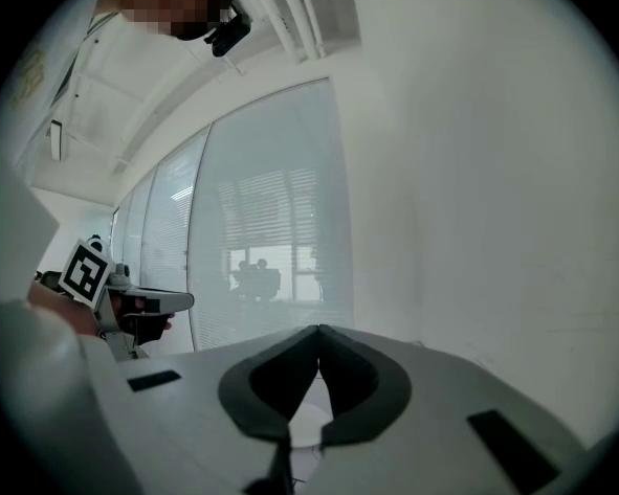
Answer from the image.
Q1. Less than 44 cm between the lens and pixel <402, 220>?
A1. no

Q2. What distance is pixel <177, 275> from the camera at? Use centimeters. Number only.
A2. 96.4

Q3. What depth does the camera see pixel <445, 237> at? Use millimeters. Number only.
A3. 342

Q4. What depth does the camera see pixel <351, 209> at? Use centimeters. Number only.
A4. 63.4

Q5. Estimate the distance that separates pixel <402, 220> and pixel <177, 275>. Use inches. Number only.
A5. 56.2

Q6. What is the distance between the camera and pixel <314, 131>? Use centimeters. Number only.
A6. 73.5

